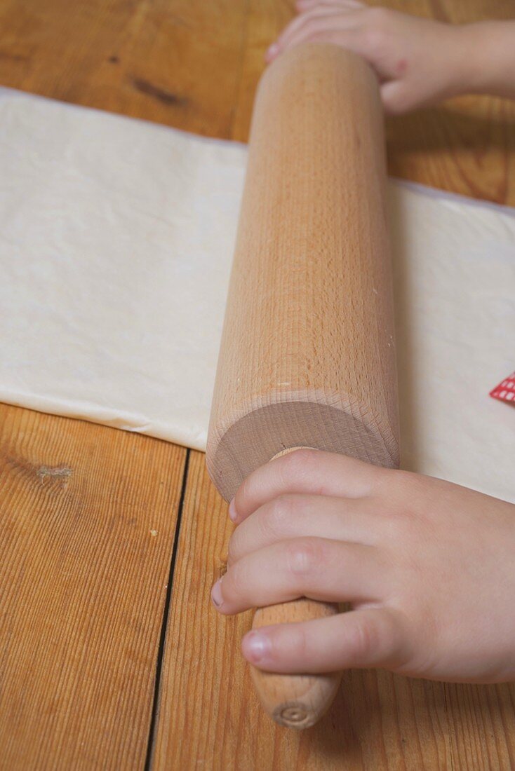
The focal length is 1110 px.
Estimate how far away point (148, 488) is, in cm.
42.5
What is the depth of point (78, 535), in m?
0.40
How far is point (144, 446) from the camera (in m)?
0.44
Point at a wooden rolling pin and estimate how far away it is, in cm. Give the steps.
Location: (309, 302)
Edges: (285, 723), (323, 48)
Size in the image = sqrt((323 - 285)**2 + (723 - 48)**2) = 676 px
Physical size ~ 25.0 cm
Distance = focal length * physical size / size in the image = 1110 * 25.0 / 676 = 41.1 cm
